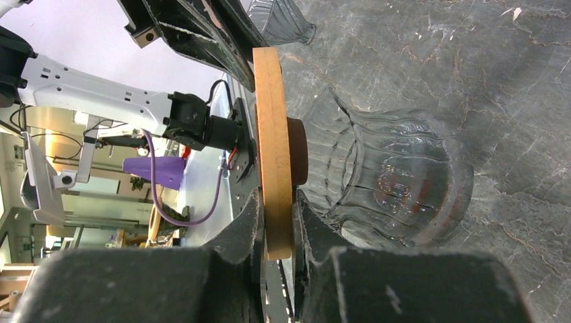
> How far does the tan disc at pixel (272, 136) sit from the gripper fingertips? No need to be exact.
Approximately 4 cm
